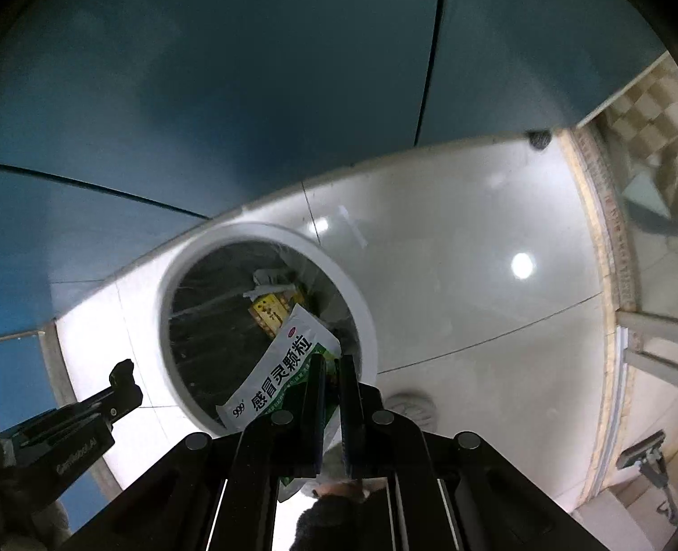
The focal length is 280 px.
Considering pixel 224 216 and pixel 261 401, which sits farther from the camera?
pixel 224 216

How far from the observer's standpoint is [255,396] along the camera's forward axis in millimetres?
133

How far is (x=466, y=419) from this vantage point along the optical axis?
0.456 meters

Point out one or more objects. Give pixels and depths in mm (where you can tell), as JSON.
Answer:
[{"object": "tiled threshold strip", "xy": [607, 266]}, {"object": "white-and-green medicine sachet", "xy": [280, 369], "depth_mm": 137}]

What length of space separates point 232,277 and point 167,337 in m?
0.117

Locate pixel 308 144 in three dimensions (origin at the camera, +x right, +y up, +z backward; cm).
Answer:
(-3.4, 15.2, -29.3)

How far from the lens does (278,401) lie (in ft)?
0.421

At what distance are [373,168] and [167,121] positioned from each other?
1.259ft

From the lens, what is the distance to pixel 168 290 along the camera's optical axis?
0.848 ft

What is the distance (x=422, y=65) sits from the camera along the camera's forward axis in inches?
7.10

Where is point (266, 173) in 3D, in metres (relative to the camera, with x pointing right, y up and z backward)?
(-0.095, 0.135, -0.338)

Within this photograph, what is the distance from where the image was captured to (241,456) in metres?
0.056

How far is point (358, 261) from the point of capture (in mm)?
486

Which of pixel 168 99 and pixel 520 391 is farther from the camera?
pixel 520 391

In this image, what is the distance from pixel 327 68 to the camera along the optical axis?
16.9cm

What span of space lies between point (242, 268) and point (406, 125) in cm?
27.4

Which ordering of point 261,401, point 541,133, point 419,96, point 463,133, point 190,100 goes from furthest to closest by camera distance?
1. point 541,133
2. point 463,133
3. point 419,96
4. point 190,100
5. point 261,401
